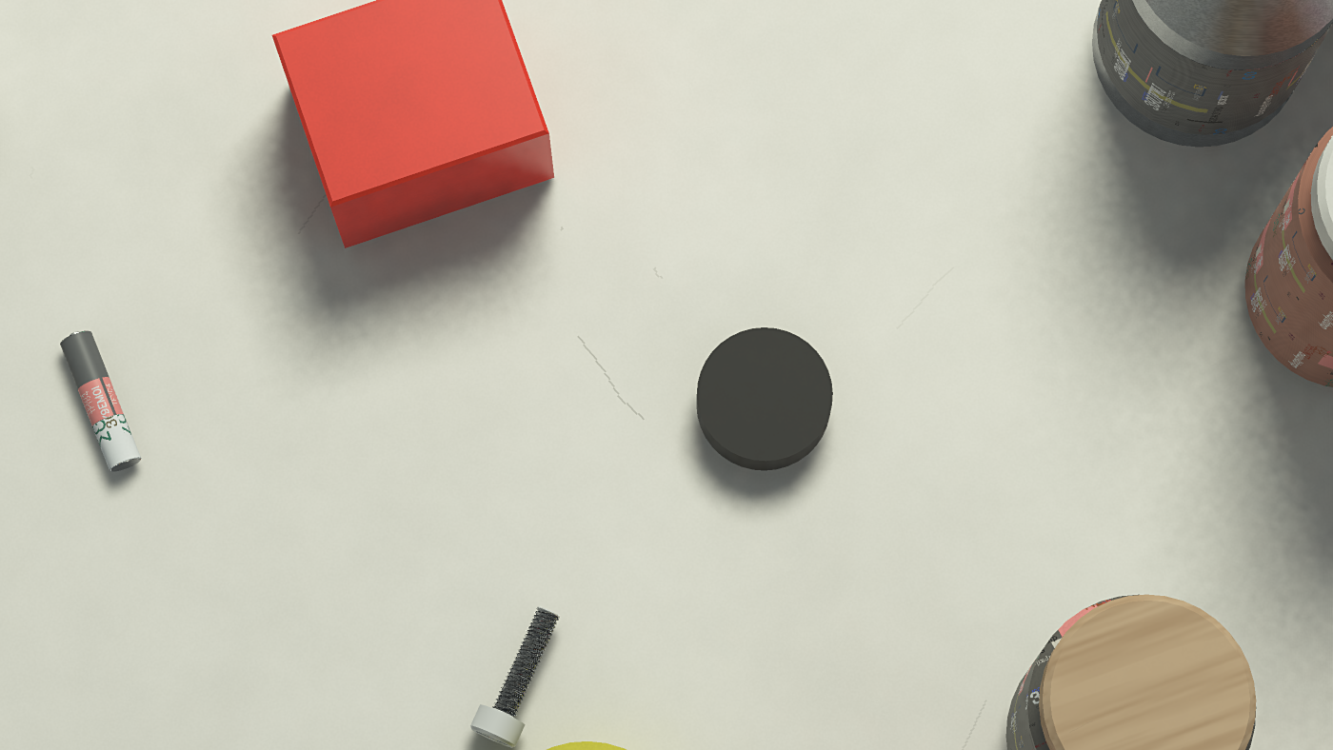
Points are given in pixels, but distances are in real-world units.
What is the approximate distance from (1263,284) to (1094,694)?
6.22 inches

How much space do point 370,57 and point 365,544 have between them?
0.497ft

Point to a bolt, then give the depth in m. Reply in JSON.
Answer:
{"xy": [516, 684], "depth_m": 1.192}

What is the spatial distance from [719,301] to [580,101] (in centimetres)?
7.9

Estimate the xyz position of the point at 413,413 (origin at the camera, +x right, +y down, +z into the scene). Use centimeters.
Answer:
(-7.9, 1.2, 122.0)

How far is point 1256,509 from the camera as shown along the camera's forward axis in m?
1.213

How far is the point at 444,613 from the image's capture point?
120.7cm

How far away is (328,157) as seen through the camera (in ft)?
3.867

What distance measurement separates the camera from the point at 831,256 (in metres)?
1.230

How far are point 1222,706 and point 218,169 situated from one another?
36.4 centimetres

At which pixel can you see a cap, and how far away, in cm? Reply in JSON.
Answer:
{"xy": [764, 399], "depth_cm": 120.3}

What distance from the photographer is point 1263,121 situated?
1.228 meters

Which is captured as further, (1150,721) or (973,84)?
(973,84)

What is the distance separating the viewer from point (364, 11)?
3.898 feet

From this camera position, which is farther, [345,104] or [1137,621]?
[345,104]

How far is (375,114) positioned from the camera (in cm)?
118.1

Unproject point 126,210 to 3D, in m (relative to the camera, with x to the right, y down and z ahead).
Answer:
(-0.171, -0.052, 1.233)

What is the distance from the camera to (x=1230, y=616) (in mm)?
1207
